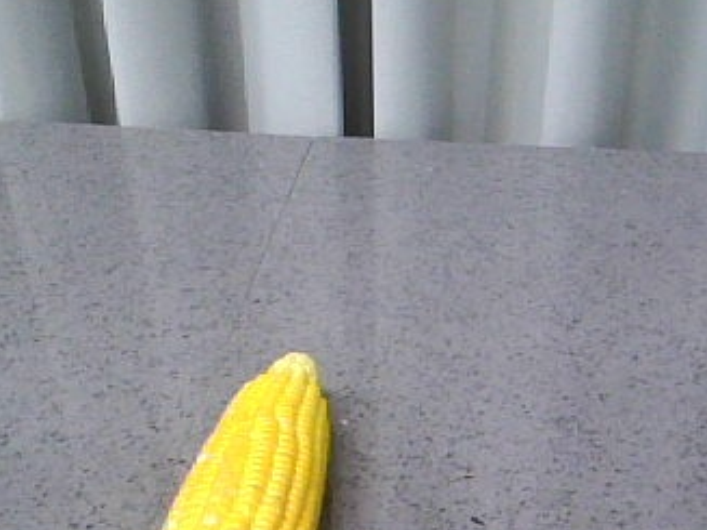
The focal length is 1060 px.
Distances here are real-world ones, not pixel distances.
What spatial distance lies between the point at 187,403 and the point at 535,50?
353mm

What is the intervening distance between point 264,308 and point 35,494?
154 millimetres

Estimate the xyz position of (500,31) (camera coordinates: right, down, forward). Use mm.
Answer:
(95, -150, 694)

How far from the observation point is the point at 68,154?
698 mm

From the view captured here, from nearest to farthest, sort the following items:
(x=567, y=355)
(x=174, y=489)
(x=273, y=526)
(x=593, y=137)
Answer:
(x=273, y=526) < (x=174, y=489) < (x=567, y=355) < (x=593, y=137)

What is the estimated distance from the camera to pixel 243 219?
2.030ft

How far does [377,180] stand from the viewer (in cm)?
66.1

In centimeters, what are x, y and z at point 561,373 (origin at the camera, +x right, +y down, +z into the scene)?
(9.5, 5.0, 48.3)

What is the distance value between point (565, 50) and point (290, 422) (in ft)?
1.243

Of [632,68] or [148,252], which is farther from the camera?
[632,68]

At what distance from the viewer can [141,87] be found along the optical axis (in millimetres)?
734

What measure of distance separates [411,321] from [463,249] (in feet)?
0.255

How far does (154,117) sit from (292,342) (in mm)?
292

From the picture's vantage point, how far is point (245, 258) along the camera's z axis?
0.581m

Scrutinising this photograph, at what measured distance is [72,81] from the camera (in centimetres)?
75.6

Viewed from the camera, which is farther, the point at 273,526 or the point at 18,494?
the point at 18,494

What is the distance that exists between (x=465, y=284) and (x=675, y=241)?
5.12 inches

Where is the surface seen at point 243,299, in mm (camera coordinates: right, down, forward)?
(-56, 18, 544)

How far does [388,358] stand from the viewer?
497mm

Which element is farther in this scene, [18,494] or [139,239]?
[139,239]

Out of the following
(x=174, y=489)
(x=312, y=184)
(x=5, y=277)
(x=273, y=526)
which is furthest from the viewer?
(x=312, y=184)

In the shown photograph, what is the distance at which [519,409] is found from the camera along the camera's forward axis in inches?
18.10

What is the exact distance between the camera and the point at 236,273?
56.6 centimetres
